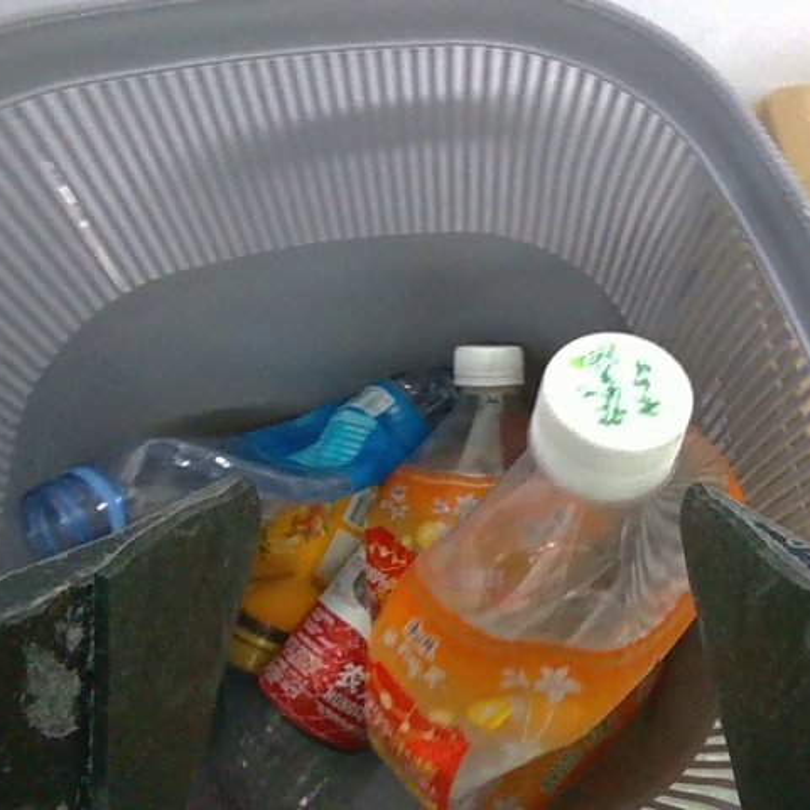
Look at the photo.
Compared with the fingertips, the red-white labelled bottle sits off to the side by 3.1 in left.
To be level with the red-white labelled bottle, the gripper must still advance 1.4 in.
